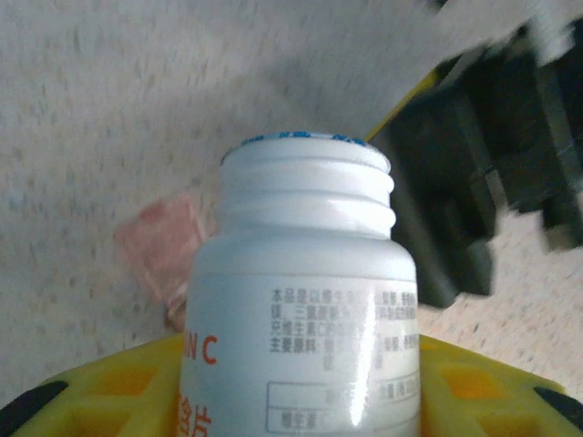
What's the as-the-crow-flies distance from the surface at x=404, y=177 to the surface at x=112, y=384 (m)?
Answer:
0.088m
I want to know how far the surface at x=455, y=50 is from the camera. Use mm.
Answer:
292mm
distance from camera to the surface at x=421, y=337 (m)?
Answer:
0.083m
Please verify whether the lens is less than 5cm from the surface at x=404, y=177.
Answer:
no
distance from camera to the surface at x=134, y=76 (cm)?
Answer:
17.6cm
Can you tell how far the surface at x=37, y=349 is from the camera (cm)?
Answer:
13.0cm
